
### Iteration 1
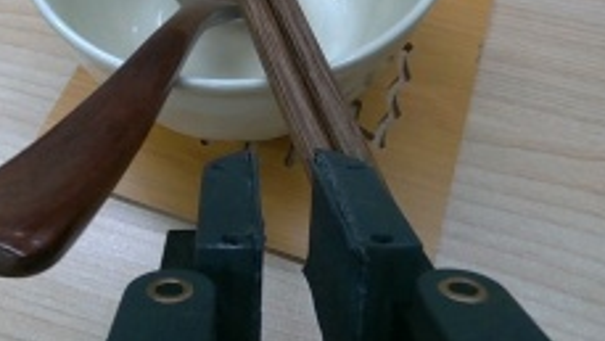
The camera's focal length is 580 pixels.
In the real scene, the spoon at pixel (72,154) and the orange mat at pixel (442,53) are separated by 164 mm, point to point.
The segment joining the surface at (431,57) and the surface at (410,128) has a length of 32 mm.
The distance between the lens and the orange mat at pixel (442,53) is 221 mm.
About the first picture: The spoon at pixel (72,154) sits 88 mm from the camera.

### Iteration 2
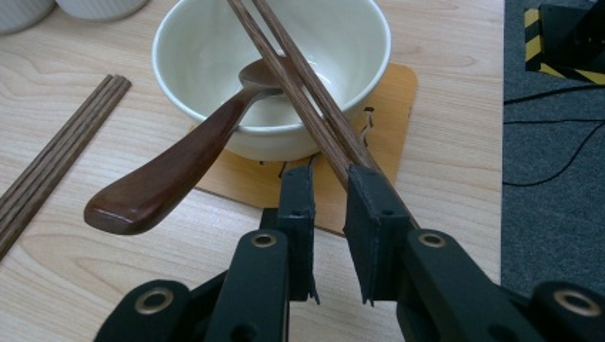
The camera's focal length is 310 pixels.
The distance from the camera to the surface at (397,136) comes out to 206 mm.

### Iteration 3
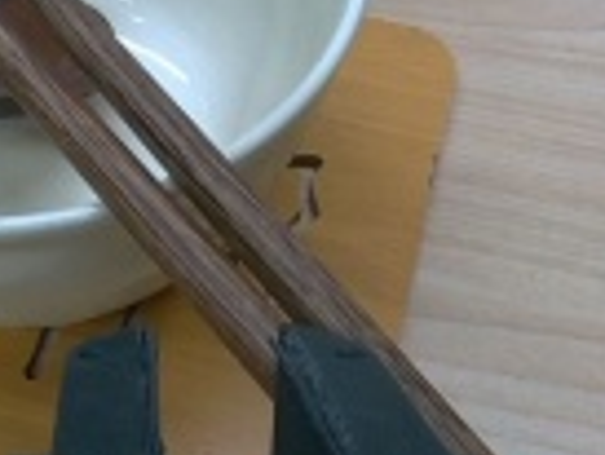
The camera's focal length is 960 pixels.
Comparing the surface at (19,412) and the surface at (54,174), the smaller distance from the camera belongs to the surface at (19,412).
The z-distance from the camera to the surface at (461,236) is 220 mm.

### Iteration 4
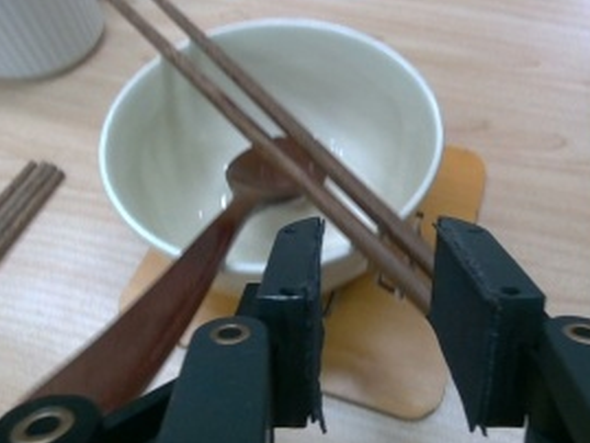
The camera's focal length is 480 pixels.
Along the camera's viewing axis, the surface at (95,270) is 225 mm out.

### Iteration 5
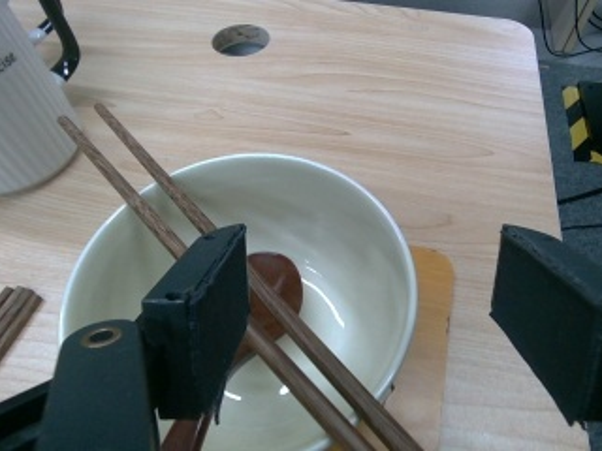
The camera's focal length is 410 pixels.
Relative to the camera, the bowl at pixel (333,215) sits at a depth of 182 mm.

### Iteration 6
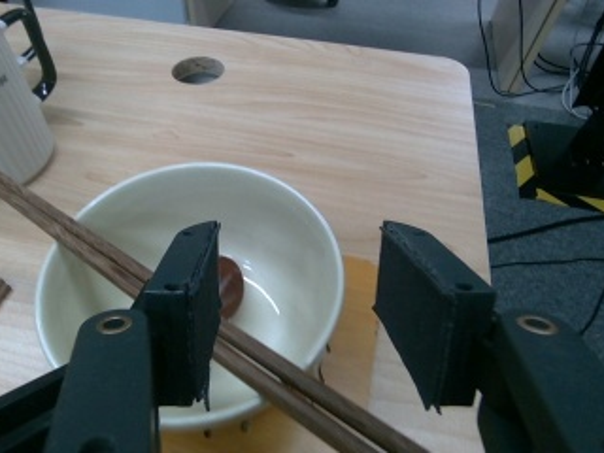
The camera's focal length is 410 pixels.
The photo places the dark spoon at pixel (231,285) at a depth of 203 mm.
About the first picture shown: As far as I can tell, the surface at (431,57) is 220 mm from the camera.
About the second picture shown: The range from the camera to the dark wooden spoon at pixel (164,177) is 85 mm.
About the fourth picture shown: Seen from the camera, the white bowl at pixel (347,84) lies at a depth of 212 mm.
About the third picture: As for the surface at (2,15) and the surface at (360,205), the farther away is the surface at (360,205).
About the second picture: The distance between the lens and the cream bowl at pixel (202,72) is 192 mm.
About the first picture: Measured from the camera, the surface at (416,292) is 74 mm away.
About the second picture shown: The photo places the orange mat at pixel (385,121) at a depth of 211 mm.
